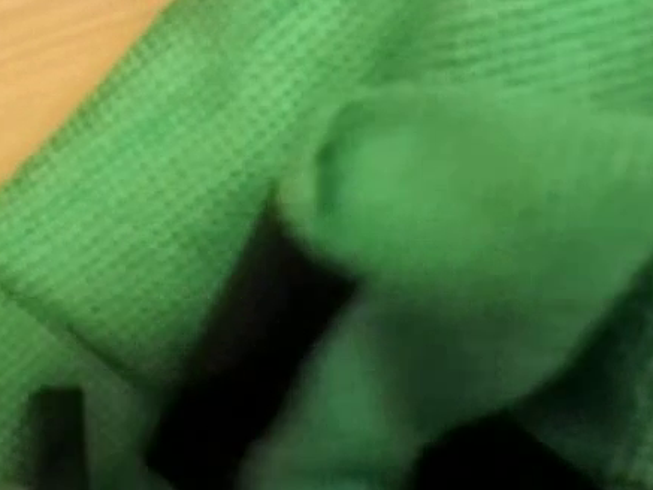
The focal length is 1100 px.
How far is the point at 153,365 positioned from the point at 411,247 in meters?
0.041

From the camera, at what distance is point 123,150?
155mm

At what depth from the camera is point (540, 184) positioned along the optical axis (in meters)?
0.138

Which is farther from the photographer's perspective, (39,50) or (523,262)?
(39,50)

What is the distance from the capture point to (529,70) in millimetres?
151

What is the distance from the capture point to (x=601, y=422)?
15.4 centimetres

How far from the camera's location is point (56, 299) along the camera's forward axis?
154mm

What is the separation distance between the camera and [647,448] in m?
0.152

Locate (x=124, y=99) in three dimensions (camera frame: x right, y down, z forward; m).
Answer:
(-0.029, -0.021, 0.156)

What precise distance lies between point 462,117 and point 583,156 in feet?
0.050

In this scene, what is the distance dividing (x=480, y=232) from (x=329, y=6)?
0.040m

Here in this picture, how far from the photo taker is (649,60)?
155 mm

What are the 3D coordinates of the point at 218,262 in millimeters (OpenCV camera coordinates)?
(-15, 2, 155)

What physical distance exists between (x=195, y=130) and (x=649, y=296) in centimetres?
6.2

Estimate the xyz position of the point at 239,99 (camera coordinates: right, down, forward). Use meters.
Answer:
(-0.012, -0.020, 0.155)

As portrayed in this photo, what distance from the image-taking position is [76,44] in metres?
0.160

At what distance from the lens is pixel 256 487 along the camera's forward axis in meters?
0.152

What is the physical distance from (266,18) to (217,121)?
0.61 inches

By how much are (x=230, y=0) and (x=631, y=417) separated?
7.7 cm
